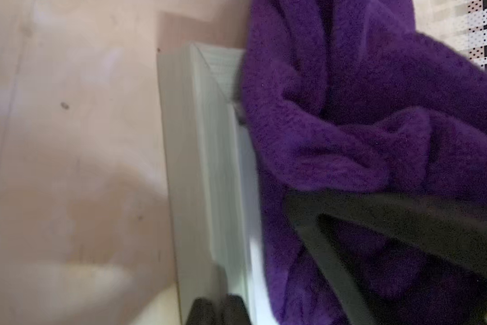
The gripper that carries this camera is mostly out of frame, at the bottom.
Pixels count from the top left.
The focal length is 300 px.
remaining stroke from the jaw tips to the cloth at (362,107) - 4.1 cm
lateral move to align with the cloth at (362,107) - 5.4 cm to the right
